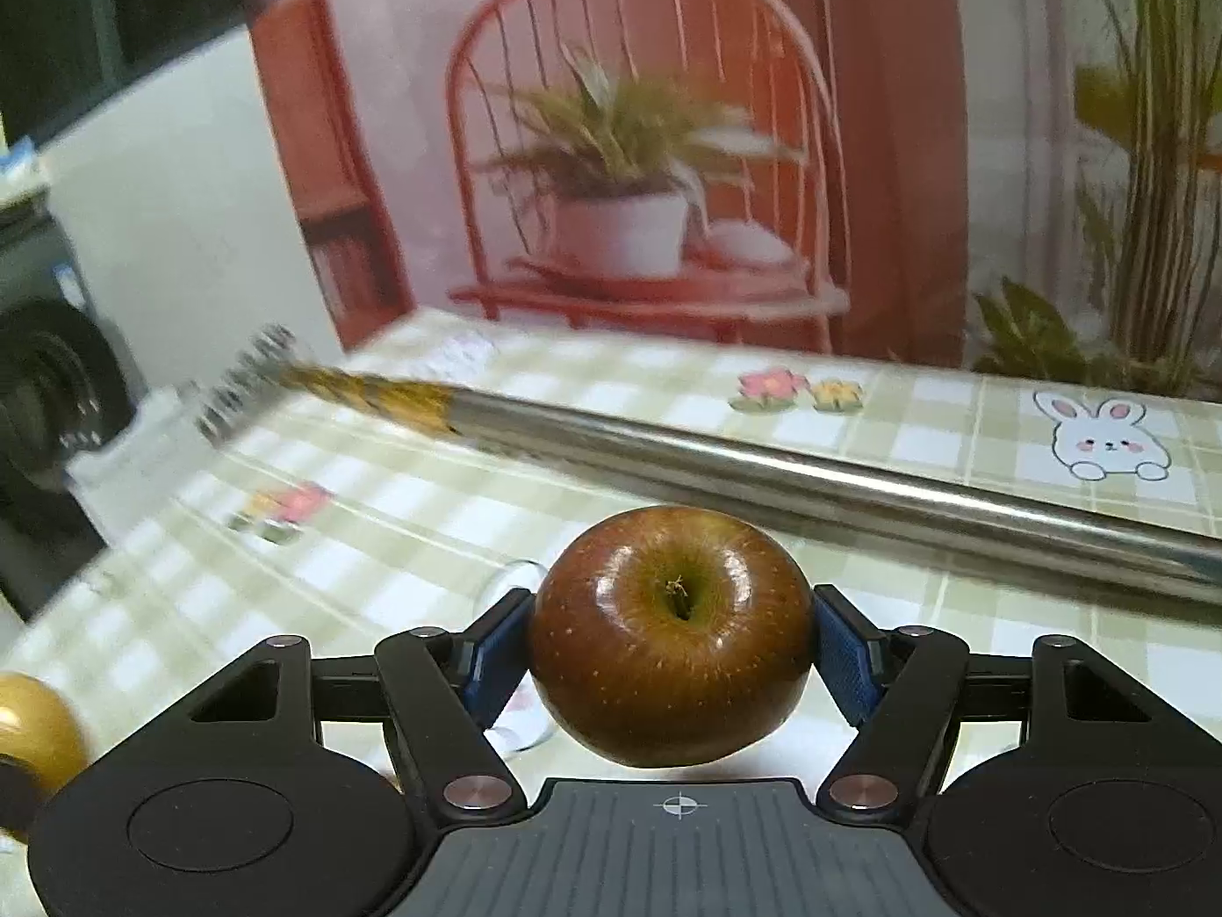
The width of the dark red apple is 5.5 centimetres.
Looking through the camera, the dark red apple is about 12.2 centimetres away.
